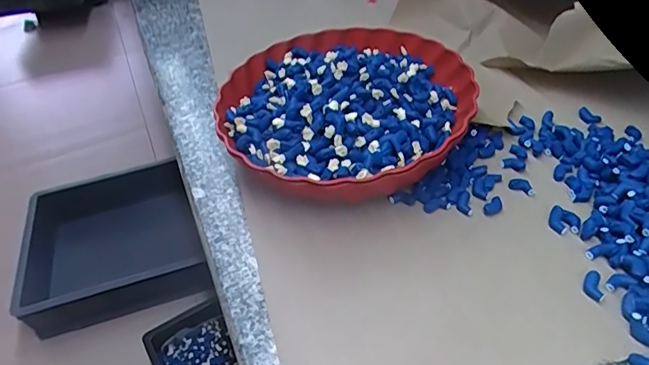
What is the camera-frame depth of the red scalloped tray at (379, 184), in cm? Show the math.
Edge pixels: (213, 112), (476, 111)
Physical size across the line of sight ≈ 25.9 cm
Size in pixels = √((476 − 213)² + (112 − 111)²) = 263 px
Focal length ≈ 500 px
Depth = focal length × physical size / size in pixels = 500 × 25.9 / 263 = 49.2 cm
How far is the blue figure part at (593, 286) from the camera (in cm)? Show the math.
Edge pixels: (591, 270), (597, 302)
Physical size across the line of sight ≈ 2.4 cm
Size in pixels = √((597 − 591)² + (302 − 270)²) = 33 px
Depth = focal length × physical size / size in pixels = 500 × 2.4 / 33 = 36.4 cm
